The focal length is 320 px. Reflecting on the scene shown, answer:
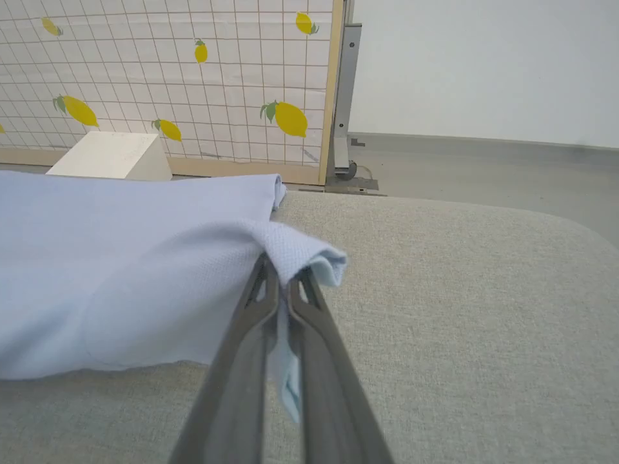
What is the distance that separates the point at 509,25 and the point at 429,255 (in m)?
0.775

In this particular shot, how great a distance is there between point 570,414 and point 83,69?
3.367 feet

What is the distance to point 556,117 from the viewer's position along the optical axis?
93.7 cm

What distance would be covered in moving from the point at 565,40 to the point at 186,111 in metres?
0.932

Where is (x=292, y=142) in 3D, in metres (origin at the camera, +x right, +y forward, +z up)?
(-0.046, 0.840, 0.237)

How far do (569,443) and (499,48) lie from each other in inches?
34.96

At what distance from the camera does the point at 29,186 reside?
29.0 cm

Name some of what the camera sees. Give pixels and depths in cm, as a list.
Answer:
- lemon-print screen (147, 77): 72.6 cm
- white block (109, 154): 77.3 cm
- plain wall (502, 64): 84.0 cm

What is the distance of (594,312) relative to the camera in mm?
280

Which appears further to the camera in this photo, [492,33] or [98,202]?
[492,33]

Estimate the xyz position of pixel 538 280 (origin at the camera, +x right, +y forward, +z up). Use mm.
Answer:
(198, 297, -42)

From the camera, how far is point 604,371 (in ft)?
0.801

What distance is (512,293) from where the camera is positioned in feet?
0.928

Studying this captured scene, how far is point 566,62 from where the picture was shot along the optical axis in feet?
2.718

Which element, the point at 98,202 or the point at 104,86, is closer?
the point at 98,202

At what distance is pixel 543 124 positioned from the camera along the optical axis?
0.952 meters

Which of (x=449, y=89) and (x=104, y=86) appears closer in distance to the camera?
(x=104, y=86)

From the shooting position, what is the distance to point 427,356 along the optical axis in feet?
0.768
